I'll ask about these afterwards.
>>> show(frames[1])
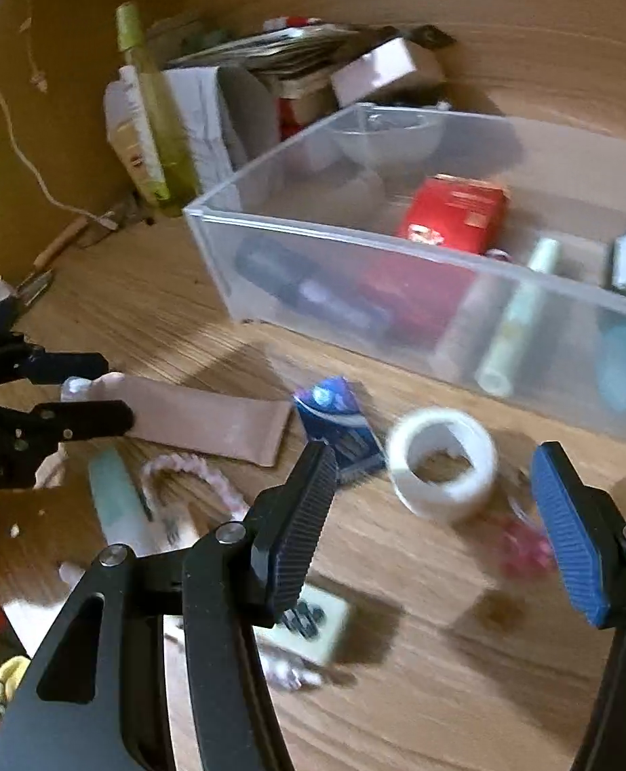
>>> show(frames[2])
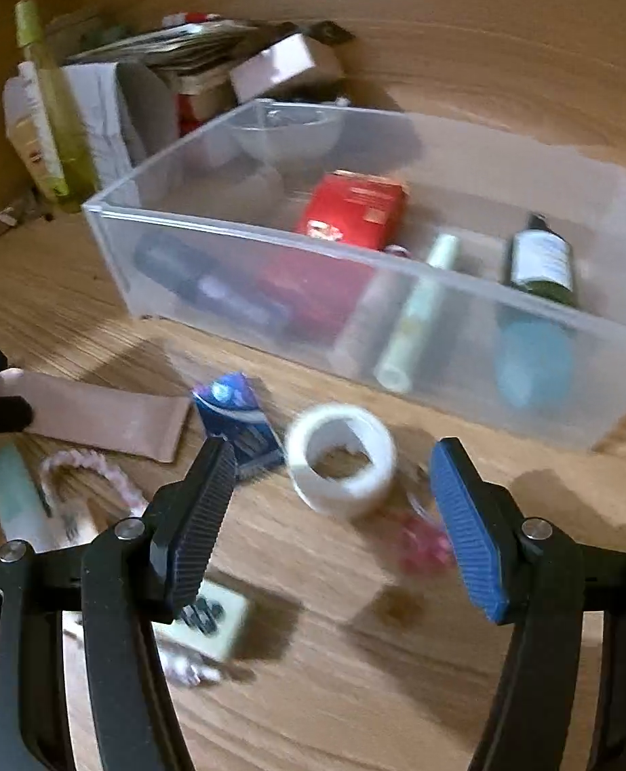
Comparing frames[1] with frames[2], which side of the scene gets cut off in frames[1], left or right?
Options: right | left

right

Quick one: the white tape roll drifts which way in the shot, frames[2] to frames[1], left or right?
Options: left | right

right

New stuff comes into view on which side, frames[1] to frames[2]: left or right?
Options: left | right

right

